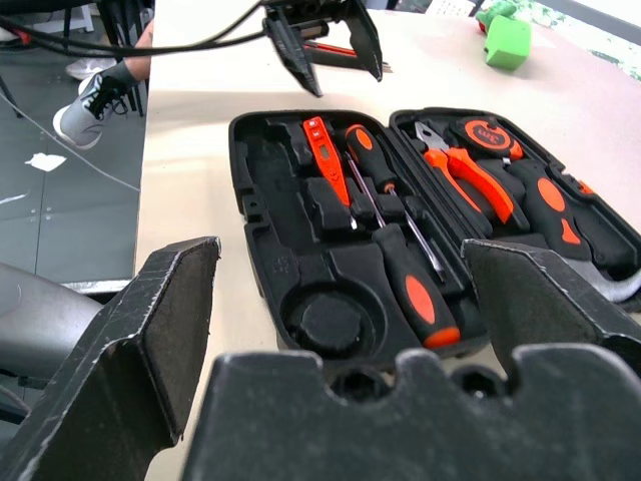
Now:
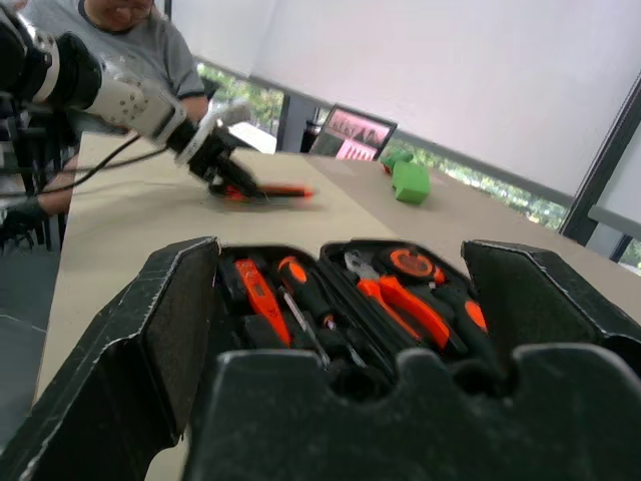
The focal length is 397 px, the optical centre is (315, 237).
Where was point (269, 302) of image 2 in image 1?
[333, 165]
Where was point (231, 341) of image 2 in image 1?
[297, 200]
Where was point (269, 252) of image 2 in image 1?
[337, 117]
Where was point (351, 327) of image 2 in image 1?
[411, 195]
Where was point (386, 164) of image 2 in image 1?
[481, 21]
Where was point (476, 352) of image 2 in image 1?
[538, 231]
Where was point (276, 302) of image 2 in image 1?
[340, 165]
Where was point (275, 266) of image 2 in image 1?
[342, 131]
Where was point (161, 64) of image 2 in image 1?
out of view
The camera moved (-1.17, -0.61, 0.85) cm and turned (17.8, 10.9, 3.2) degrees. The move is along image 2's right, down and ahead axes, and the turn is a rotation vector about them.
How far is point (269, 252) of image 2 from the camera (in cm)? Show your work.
Same point in image 1: (337, 117)
Lens distortion: small
Corrected for the turn = (337, 117) rotated by (-17.8, -10.9, -3.2) degrees = (258, 245)
Disparity in x = 258 - 269 = -11 px
Pixels from centre = 258 - 315 = -57 px
Depth = (focal length * move right - pixels from centre * move ahead) / disparity = (397 * (-1.17) - (-57) * 0.85) / (-11) = (-464.49 - (-48.45)) / (-11) = -416.04 / (-11) = 37.8 cm
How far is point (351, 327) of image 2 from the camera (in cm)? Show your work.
Same point in image 1: (411, 195)
Lens distortion: small
Corrected for the turn = (411, 195) rotated by (-17.8, -10.9, -3.2) degrees = (335, 316)
Disparity in x = 335 - 351 = -16 px
Pixels from centre = 335 - 315 = 20 px
Depth = (focal length * move right - pixels from centre * move ahead) / disparity = (397 * (-1.17) - 20 * 0.85) / (-16) = (-464.49 - 17) / (-16) = -481.49 / (-16) = 30.1 cm
